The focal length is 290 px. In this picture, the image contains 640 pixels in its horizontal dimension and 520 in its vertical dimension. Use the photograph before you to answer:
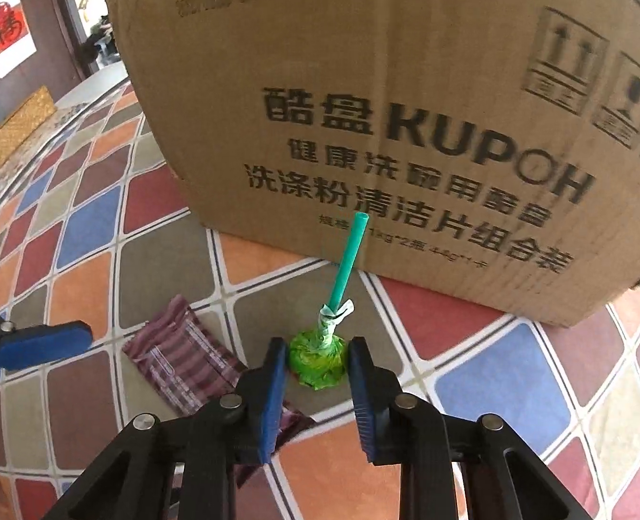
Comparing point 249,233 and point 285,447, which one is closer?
point 285,447

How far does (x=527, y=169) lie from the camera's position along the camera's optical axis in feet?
0.21

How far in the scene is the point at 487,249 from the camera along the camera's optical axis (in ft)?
0.32

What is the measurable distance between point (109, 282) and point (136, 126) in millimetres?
225

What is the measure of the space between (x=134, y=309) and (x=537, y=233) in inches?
7.74

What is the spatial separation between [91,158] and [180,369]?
11.59 inches

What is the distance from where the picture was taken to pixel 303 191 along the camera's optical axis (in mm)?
109

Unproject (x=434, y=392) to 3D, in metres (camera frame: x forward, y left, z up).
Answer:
(0.115, -0.051, -0.059)

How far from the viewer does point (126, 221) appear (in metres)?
0.18

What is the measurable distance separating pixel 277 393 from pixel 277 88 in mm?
94

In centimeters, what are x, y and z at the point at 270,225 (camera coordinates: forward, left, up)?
(13.9, 2.4, 1.6)

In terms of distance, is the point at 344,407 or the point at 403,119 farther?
the point at 344,407

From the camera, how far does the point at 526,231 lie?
0.08m

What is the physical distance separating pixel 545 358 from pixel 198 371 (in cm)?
17.5

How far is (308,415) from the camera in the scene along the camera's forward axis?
4.46 inches

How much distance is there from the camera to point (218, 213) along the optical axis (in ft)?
0.48

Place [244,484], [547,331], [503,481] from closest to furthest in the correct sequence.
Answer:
[503,481] < [244,484] < [547,331]

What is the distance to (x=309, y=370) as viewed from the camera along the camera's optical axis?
10.2cm

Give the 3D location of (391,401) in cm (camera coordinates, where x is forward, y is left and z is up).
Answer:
(7.7, -2.1, -4.1)

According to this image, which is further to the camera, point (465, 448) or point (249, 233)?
point (249, 233)

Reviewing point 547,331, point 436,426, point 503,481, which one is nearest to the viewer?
point 503,481

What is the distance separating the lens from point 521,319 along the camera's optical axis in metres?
0.13
